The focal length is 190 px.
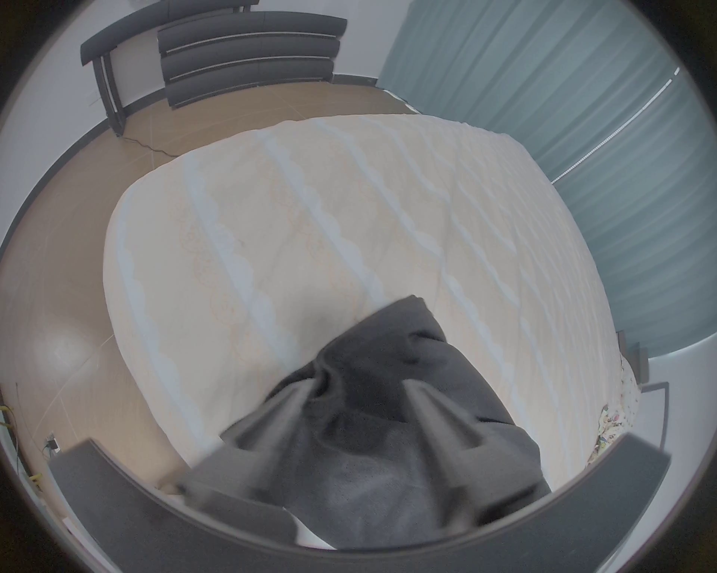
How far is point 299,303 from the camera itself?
122 millimetres

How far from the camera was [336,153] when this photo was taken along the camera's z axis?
173 millimetres

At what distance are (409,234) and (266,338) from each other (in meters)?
0.146

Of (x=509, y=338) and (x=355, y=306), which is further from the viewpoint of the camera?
(x=509, y=338)

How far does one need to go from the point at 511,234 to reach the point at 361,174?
25.1 centimetres

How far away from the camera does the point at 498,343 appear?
6.69 inches

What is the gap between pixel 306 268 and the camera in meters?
0.131

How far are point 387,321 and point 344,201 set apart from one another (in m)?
0.106

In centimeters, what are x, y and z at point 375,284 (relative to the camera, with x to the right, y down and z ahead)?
(1.3, -0.1, 14.5)

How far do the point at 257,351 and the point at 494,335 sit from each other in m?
0.212

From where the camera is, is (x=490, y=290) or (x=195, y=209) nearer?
(x=195, y=209)

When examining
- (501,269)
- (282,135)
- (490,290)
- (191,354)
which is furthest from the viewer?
(501,269)

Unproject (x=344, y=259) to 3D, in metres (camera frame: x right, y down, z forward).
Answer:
(-0.009, -0.020, 0.143)

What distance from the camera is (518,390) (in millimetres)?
162

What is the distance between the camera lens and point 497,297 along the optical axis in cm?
18.9

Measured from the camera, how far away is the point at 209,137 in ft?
2.029

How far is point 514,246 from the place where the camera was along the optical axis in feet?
0.789

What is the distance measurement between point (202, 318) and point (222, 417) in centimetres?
6.1

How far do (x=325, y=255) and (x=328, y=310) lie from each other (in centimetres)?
4.0

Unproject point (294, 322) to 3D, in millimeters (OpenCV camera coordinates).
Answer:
(-39, 22, 118)

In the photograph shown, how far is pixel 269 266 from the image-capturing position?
0.401ft

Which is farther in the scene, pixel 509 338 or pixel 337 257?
pixel 509 338

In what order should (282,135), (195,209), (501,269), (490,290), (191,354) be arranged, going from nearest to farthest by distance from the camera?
1. (191,354)
2. (195,209)
3. (282,135)
4. (490,290)
5. (501,269)
